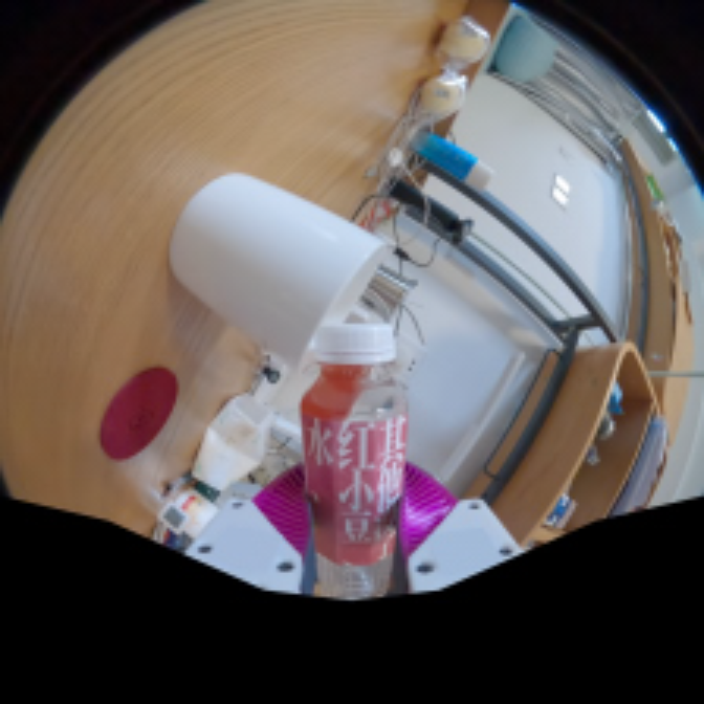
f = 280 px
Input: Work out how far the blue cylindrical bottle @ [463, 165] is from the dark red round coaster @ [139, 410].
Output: Approx. 17.2 inches.
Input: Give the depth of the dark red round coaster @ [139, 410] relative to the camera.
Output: Approx. 5.6 inches.
